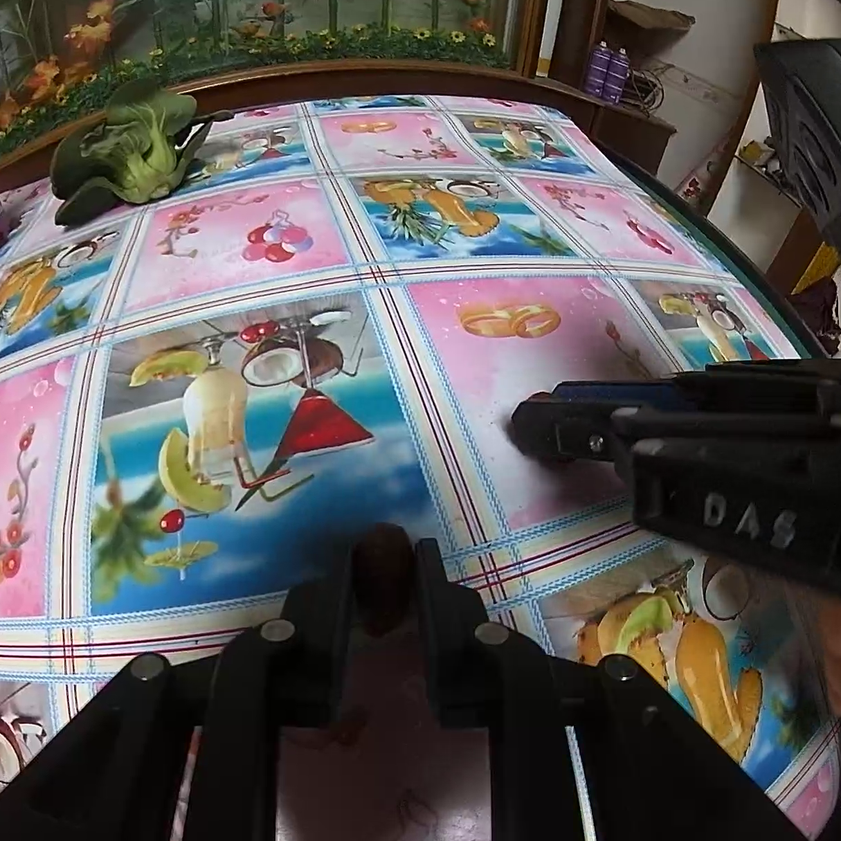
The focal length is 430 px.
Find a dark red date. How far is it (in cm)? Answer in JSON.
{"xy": [382, 570], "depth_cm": 10.9}
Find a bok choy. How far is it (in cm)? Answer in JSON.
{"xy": [136, 150], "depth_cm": 20.5}
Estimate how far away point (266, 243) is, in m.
0.209
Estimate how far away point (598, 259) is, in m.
0.222
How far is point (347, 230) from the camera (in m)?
0.216
